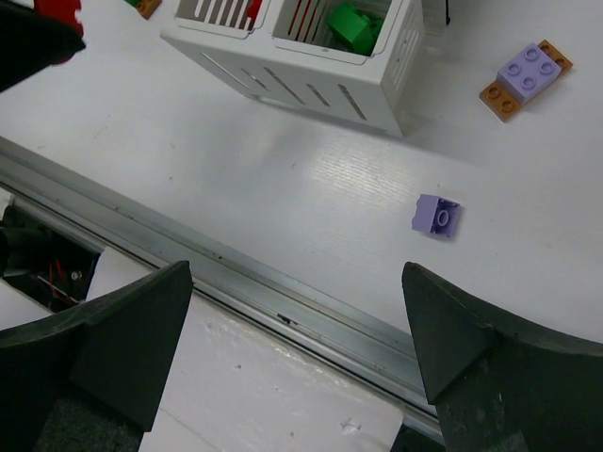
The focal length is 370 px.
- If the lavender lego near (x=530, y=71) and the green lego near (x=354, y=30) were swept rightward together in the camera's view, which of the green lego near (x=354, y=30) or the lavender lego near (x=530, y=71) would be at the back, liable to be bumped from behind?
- The green lego.
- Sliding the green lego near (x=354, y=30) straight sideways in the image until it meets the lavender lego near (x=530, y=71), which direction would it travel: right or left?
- Right.
